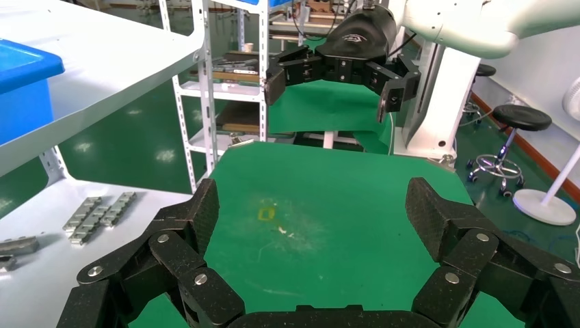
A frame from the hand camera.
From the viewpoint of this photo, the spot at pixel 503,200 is 205.2 centimeters away.
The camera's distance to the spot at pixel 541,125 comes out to 193.7 centimeters.
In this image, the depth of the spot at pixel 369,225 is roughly 59.0 centimeters.
